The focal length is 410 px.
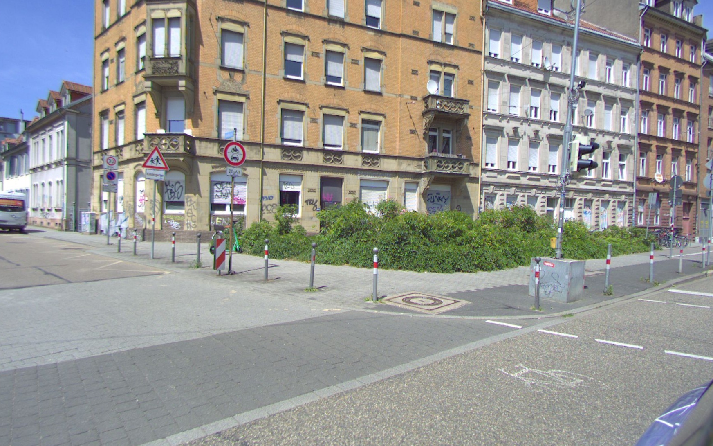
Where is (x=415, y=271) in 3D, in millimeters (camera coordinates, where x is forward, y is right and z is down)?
(10671, 1548, 1224)

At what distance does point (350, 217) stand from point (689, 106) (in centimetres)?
3687

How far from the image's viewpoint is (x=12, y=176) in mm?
40511

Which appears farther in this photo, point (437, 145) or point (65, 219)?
point (65, 219)

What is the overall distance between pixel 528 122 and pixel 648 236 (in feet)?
32.0

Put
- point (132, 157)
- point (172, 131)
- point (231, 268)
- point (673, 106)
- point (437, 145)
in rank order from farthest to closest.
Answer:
point (673, 106) > point (437, 145) > point (132, 157) > point (172, 131) > point (231, 268)

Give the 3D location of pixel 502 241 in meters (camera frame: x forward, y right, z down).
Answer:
(13.79, 4.89, 0.59)

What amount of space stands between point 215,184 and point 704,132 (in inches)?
1616

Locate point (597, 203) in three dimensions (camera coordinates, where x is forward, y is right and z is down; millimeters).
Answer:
(30569, 17759, -1378)

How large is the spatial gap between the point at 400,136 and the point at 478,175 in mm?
5877

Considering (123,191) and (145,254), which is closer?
(145,254)

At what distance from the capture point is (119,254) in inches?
556

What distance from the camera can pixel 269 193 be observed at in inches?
813

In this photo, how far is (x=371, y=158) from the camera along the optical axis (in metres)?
23.0

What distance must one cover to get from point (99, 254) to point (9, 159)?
121 feet

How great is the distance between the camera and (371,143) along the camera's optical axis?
2322 centimetres

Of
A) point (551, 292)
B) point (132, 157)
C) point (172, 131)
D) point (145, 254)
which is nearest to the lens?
point (551, 292)

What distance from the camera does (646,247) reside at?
21.5 meters

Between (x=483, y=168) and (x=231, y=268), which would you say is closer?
(x=231, y=268)

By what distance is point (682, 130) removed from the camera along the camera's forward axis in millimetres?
34977

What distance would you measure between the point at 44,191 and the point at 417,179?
1171 inches

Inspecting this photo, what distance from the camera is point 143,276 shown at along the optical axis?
9.40m

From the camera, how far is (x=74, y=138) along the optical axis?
92.3 feet
